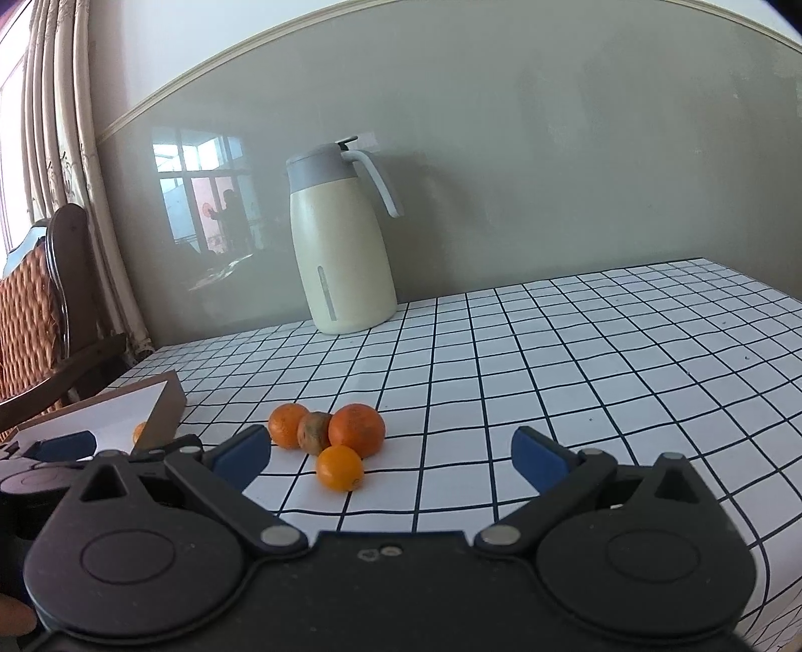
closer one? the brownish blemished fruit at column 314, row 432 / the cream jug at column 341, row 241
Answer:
The brownish blemished fruit.
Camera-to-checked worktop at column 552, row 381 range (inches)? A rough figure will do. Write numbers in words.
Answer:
Twelve inches.
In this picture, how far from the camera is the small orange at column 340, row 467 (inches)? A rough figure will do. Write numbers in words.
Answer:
Nine inches.
